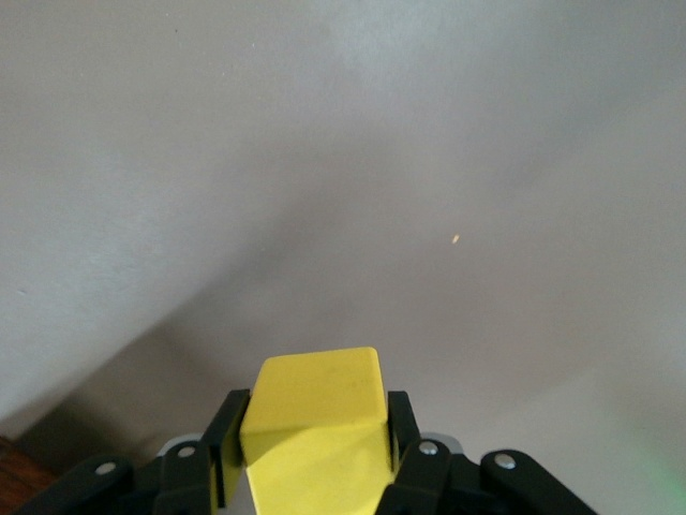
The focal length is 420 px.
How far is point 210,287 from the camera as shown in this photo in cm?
37.9

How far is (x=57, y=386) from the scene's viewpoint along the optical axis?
41.1 cm

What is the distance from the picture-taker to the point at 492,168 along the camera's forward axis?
0.34 meters

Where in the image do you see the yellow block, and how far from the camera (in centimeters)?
(317, 429), 13.6 centimeters

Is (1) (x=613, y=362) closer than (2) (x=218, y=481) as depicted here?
No

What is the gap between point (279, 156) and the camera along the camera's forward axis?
33.8 cm

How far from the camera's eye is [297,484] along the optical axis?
0.14 metres

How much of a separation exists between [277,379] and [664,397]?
0.46 metres

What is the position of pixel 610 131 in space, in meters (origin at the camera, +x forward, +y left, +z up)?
(0.335, -0.216, 0.104)

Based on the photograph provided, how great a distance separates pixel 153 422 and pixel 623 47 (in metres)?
0.54

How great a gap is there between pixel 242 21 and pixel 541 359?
0.40 meters

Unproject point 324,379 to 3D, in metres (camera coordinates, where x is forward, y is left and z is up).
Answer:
(0.164, 0.008, -0.047)

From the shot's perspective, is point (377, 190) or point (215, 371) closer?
point (377, 190)

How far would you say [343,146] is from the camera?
336 mm

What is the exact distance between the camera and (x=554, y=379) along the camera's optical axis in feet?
1.39

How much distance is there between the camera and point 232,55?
1.019ft

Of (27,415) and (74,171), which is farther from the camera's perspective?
(27,415)

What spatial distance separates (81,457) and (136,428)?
76mm
